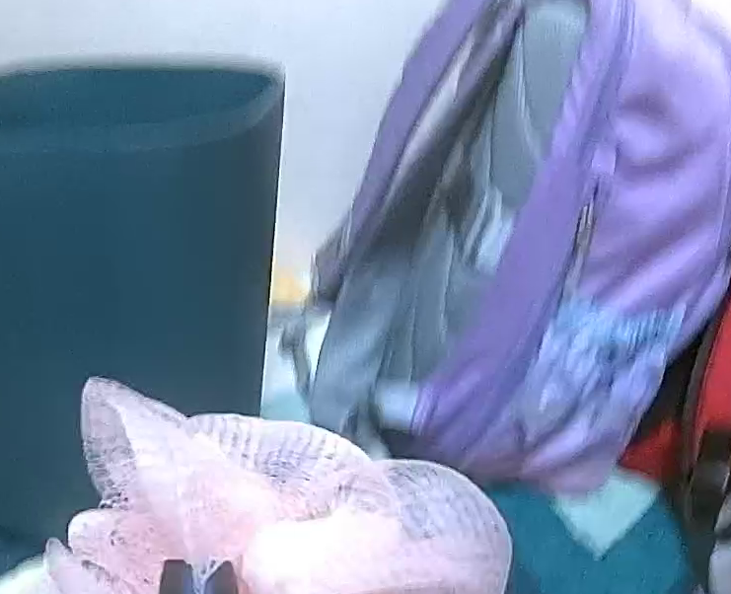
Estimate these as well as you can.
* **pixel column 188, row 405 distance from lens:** 39.1cm
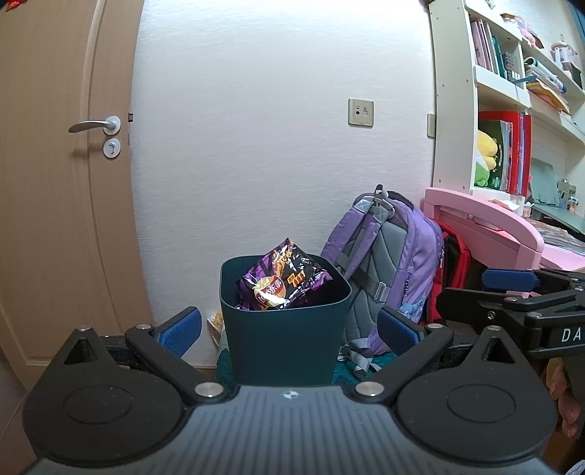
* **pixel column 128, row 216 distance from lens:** 85.6cm
